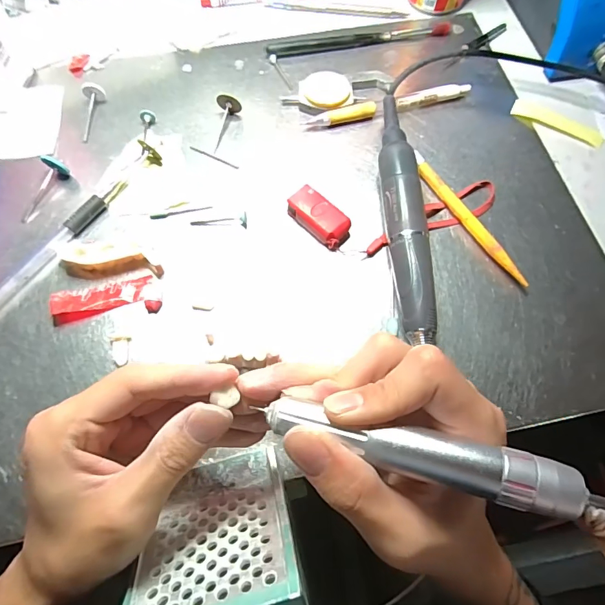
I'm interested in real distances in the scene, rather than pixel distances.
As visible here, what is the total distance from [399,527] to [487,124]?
31.9 cm

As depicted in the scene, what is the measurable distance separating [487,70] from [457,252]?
0.636ft

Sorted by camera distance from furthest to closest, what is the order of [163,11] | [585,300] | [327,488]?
[163,11] > [585,300] > [327,488]

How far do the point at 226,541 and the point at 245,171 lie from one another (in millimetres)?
243

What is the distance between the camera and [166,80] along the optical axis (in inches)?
13.96

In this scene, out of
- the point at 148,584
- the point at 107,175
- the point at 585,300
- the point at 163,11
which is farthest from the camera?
the point at 163,11

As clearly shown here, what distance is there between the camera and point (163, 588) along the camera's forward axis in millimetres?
176

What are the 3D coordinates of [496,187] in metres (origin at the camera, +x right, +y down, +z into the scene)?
(0.146, -0.086, 0.310)

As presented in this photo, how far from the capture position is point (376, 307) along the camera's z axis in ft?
0.89

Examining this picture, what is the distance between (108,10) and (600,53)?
0.43 m

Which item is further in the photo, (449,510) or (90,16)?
(90,16)

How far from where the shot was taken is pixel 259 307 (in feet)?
0.90

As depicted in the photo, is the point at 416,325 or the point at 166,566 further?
the point at 416,325

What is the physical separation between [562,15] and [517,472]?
0.38 meters

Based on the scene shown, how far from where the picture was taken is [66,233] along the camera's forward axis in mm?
280

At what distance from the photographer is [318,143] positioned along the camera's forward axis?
12.96 inches

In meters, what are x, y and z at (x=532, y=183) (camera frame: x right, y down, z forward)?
(0.174, -0.091, 0.313)

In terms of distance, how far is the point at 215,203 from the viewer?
0.982ft

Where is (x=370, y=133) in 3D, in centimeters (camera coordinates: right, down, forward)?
(5.5, -13.5, 33.0)

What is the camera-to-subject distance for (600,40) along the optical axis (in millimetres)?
339

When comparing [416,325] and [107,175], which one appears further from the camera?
[107,175]

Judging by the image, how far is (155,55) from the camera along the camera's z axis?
0.37 meters

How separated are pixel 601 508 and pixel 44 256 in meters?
0.32
